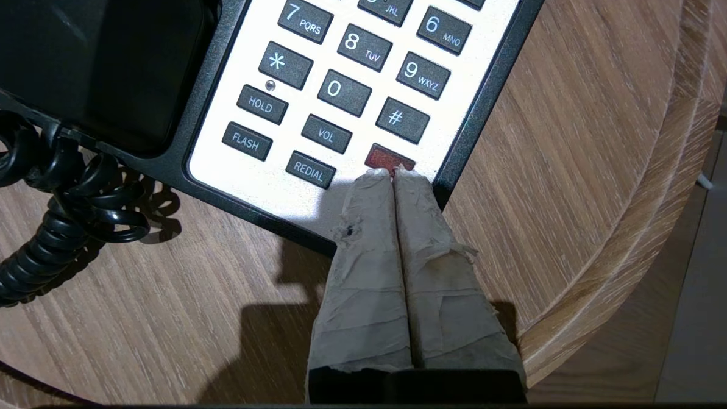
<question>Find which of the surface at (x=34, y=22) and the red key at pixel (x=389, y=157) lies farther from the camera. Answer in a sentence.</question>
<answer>Out of the surface at (x=34, y=22) and the red key at pixel (x=389, y=157), the one further from the camera is the red key at pixel (x=389, y=157).</answer>
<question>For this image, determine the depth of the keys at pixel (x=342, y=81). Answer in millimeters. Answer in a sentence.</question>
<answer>The keys at pixel (x=342, y=81) lies at roughly 123 mm from the camera.</answer>
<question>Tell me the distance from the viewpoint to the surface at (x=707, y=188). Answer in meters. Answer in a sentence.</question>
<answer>Seen from the camera, the surface at (x=707, y=188) lies at a depth of 0.812 m.</answer>
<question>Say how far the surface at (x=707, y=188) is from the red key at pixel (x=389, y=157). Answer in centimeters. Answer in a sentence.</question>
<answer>The 3D distance between the surface at (x=707, y=188) and the red key at pixel (x=389, y=157) comes to 97.9 cm.</answer>
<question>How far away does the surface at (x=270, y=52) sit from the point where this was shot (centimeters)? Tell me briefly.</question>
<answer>The surface at (x=270, y=52) is at a depth of 11.9 cm.</answer>
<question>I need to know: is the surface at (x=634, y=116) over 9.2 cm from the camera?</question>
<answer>Yep.</answer>
